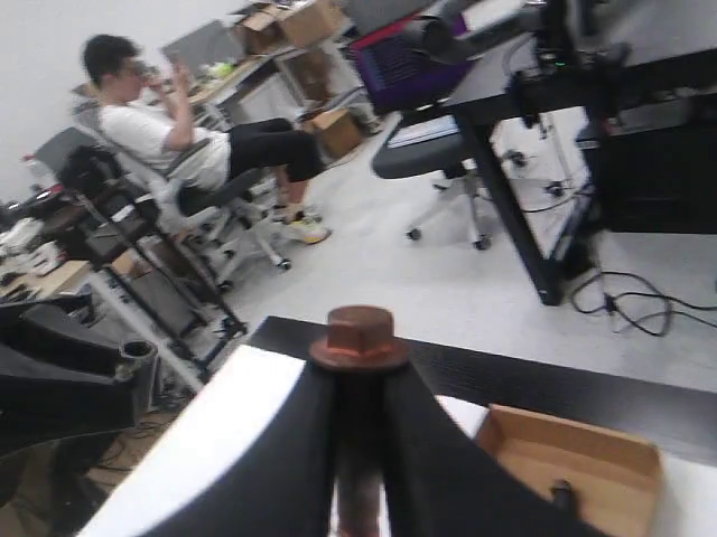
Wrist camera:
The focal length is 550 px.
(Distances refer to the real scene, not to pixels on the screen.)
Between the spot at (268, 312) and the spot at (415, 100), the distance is 43.3 inches.
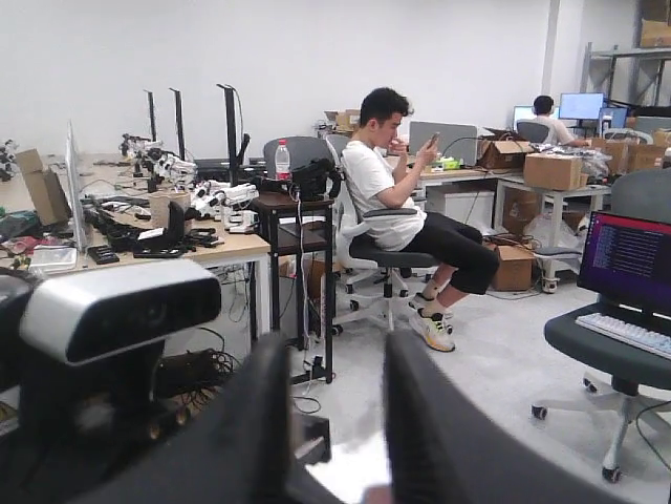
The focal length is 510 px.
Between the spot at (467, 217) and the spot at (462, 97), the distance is 81.9 inches.
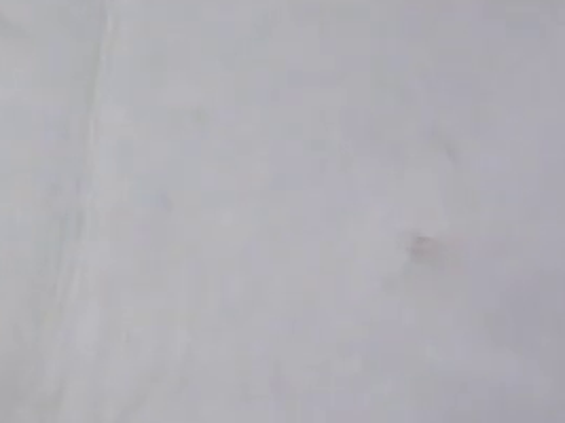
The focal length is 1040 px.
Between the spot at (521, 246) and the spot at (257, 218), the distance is 4.1 inches.
